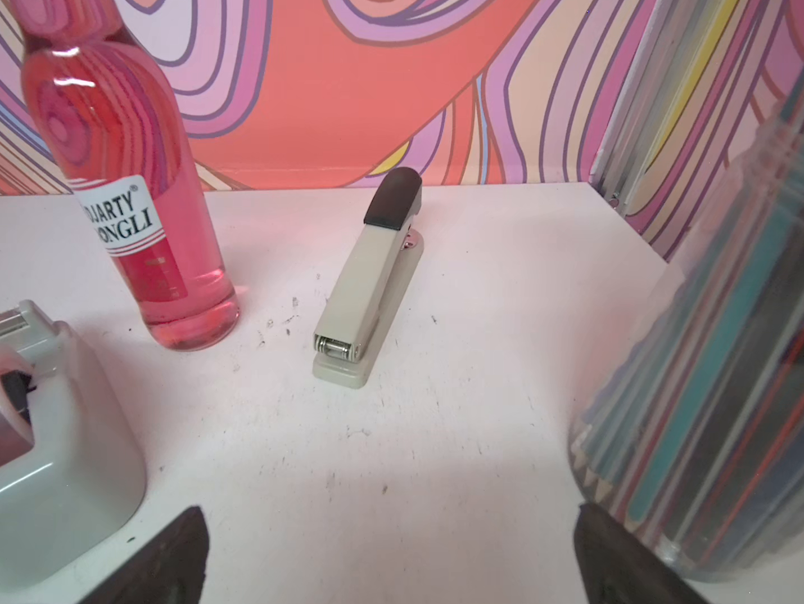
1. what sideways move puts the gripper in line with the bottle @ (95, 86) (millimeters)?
119 millimeters to the left
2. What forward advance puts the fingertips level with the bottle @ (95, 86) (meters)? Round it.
0.10 meters
